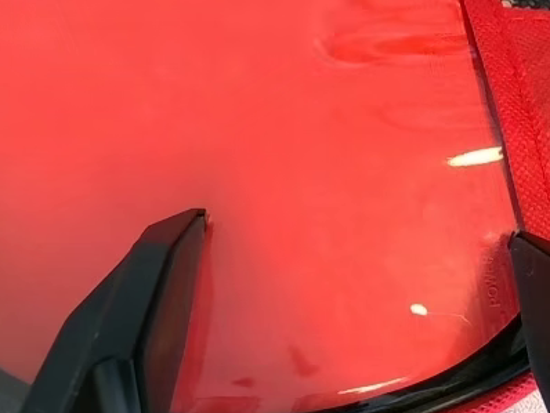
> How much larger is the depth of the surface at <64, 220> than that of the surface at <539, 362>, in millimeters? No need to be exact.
28 millimeters
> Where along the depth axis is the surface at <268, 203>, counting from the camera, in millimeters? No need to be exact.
137 millimeters
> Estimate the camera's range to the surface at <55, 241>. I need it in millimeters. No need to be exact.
130 millimeters
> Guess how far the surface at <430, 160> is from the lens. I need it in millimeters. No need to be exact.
144 millimeters
